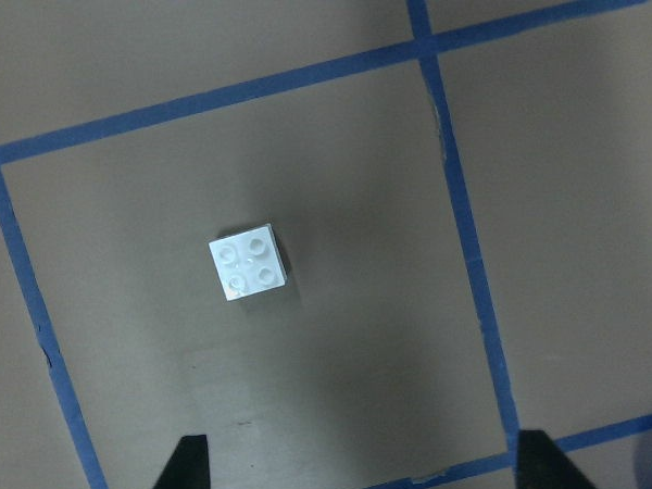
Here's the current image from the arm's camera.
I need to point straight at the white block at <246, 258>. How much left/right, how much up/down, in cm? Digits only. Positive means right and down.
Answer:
-5.2, -4.8
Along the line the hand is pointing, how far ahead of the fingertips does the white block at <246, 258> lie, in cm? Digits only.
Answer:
10.6
